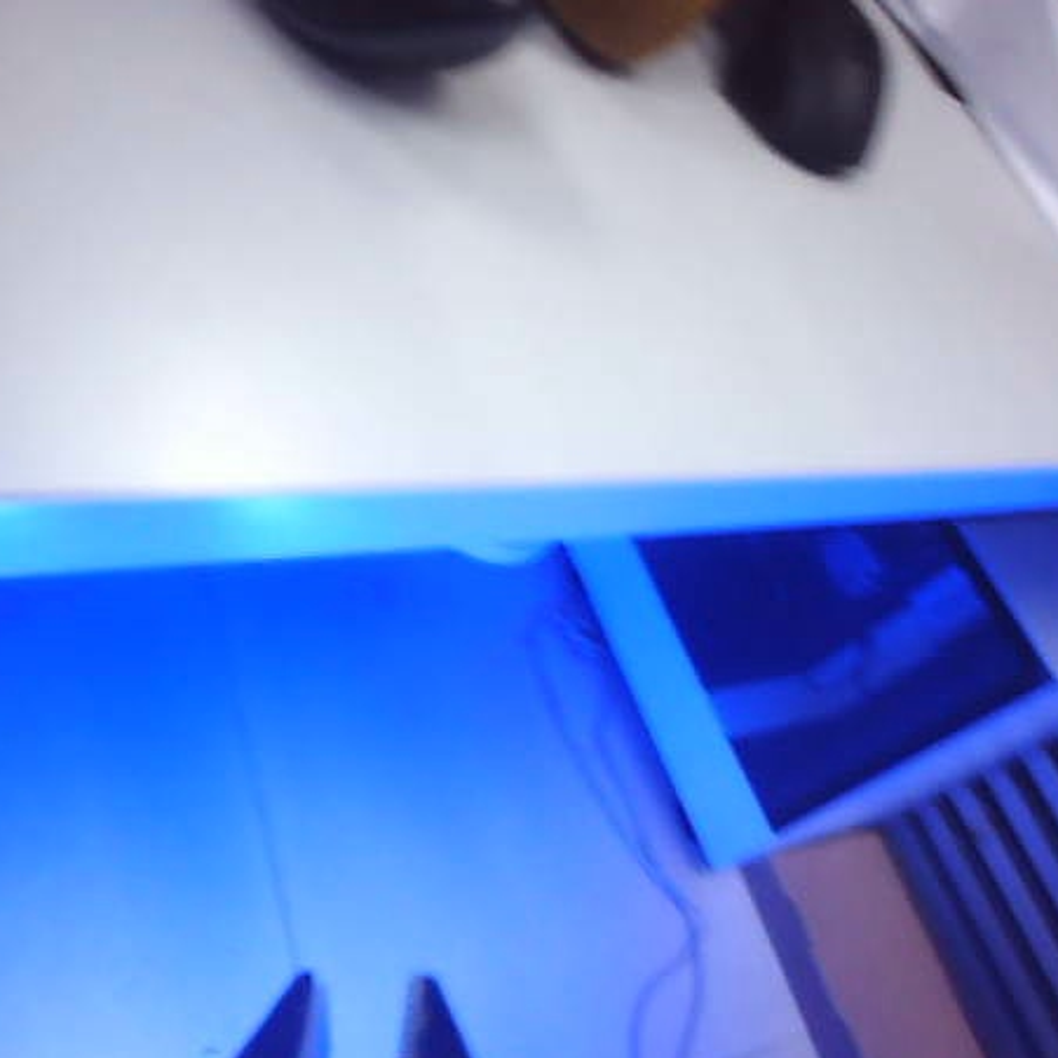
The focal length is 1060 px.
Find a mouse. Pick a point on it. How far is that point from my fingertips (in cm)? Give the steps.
Where the fingertips would meet: pixel (366, 992), depth ≈ 9.5 cm
Mouse: pixel (803, 59), depth ≈ 38.2 cm
Forward = object depth - fingertip depth = 38.2 - 9.5 = 28.7 cm
Right of the fingertips ≈ 12.8 cm
Down from the fingertips ≈ -21.8 cm
Distance = sqrt(forward^2 + right^2 + down^2) = sqrt(28.7^2 + 12.8^2 + (-21.8)^2) = 38.2 cm
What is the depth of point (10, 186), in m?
0.225
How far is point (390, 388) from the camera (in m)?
0.241
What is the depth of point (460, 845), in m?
1.034
